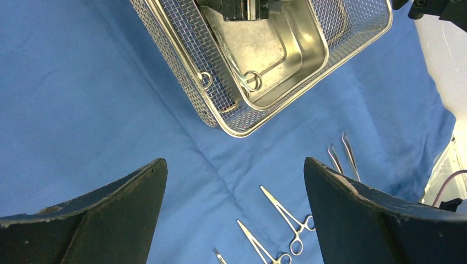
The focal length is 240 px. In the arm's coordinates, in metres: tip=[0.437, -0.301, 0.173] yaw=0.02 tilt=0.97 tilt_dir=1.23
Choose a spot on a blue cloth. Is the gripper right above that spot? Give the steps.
Blue cloth: pixel (98, 115)
Spot straight below the gripper: (176, 148)
Gap right in the image: about -0.081 m
Gap up in the image: about 0.038 m
Image right, in the arm's axes = (cos(yaw), sin(yaw)) = (cos(0.02), sin(0.02)) = (1.000, 0.020)
Image up, in the arm's axes = (-sin(yaw), cos(yaw)) = (-0.020, 1.000)
Move = gap right * image right + gap up * image up = -0.081 * (1.000, 0.020) + 0.038 * (-0.020, 1.000) = (-0.082, 0.036) m
New position = tip + move = (0.437, -0.301) + (-0.082, 0.036) = (0.355, -0.265) m
Distance to move = sqrt((-0.082)^2 + 0.036^2) = 0.090 m
Lined up (within 0.02 m)? 0.090 >= 0.02, so no
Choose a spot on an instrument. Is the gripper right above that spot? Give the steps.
Instrument: pixel (304, 225)
Spot straight below the gripper: (176, 148)
Gap right in the image: about 0.209 m
Gap up in the image: about -0.134 m
Image right, in the arm's axes = (cos(yaw), sin(yaw)) = (cos(0.02), sin(0.02)) = (1.000, 0.020)
Image up, in the arm's axes = (-sin(yaw), cos(yaw)) = (-0.020, 1.000)
Move = gap right * image right + gap up * image up = 0.209 * (1.000, 0.020) + (-0.134) * (-0.020, 1.000) = (0.212, -0.130) m
New position = tip + move = (0.437, -0.301) + (0.212, -0.130) = (0.649, -0.431) m
Distance to move = sqrt(0.212^2 + (-0.130)^2) = 0.249 m
Lined up (within 0.02 m)? 0.249 >= 0.02, so no
